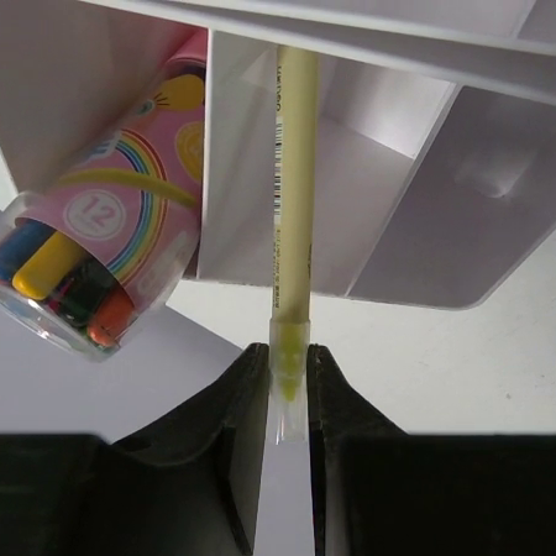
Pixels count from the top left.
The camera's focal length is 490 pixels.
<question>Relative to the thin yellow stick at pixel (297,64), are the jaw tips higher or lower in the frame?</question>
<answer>The jaw tips are lower in the frame.</answer>
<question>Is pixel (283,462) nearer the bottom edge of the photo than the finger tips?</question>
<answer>Yes.</answer>
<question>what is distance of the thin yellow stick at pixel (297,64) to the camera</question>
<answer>Around 0.123 m.</answer>
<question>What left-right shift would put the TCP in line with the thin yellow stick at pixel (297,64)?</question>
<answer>Best guess: 0.003 m to the right.</answer>
